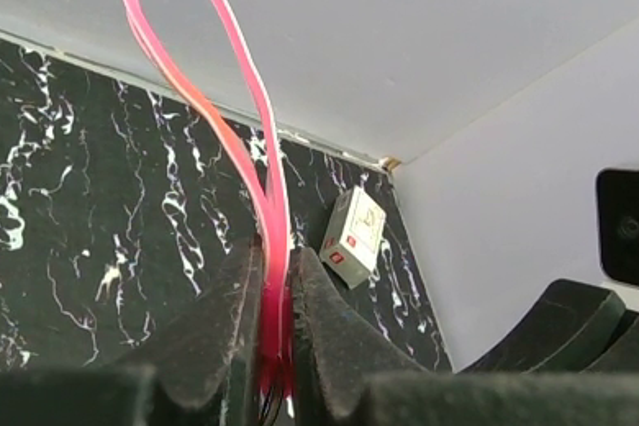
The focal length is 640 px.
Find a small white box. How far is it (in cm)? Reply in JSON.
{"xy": [356, 222], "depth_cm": 72.4}
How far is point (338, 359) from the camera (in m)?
0.083
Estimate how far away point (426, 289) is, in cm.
84.4
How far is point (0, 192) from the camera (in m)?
0.473
